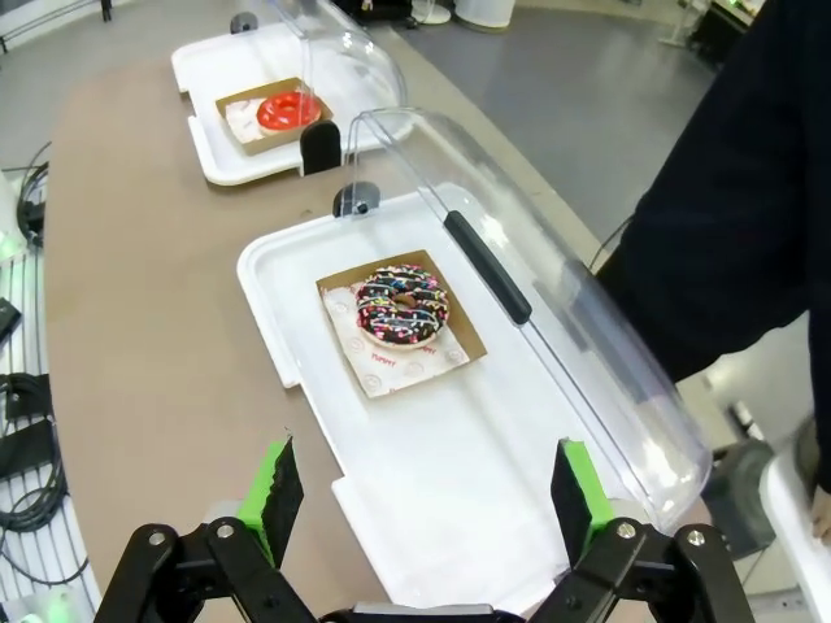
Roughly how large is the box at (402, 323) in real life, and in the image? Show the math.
True size ≈ 13.6 cm
Edges: (378, 262), (425, 380)
Apparent size = √((425 - 378)² + (380 - 262)²) = 127 px
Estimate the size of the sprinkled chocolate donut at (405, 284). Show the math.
True size ≈ 9.1 cm
Edges: (357, 306), (448, 306)
Apparent size = 448 - 357 = 91 px
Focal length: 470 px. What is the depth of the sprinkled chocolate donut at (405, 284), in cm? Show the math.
Depth = focal length × true size / apparent size = 470 × 9.1 / 91 = 47.0 cm
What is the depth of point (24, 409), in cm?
49.5
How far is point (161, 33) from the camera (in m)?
2.323
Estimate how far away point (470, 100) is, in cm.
233.4
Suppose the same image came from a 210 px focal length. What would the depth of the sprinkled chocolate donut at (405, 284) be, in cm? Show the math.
Depth = focal length × true size / apparent size = 210 × 9.1 / 91 = 21.0 cm
